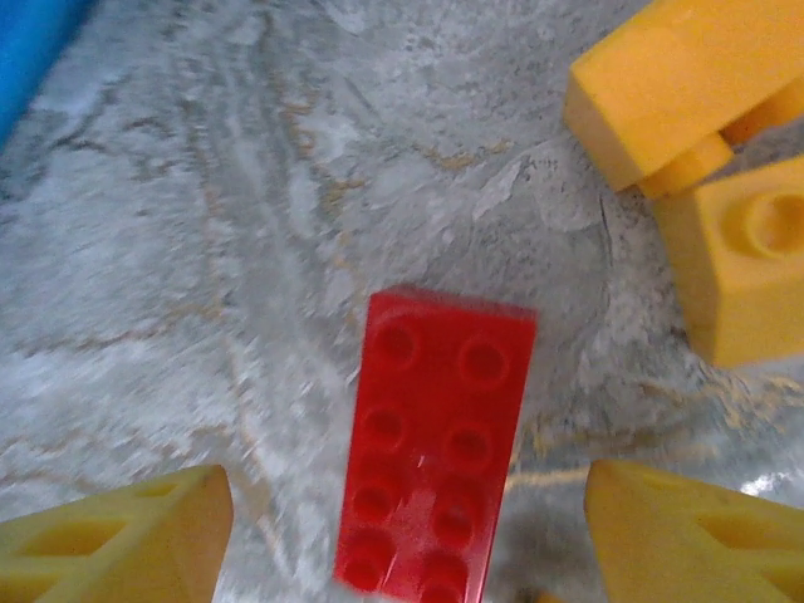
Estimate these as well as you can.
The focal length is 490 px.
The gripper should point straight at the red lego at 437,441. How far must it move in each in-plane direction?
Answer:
0.2 inches to the right, 0.3 inches up
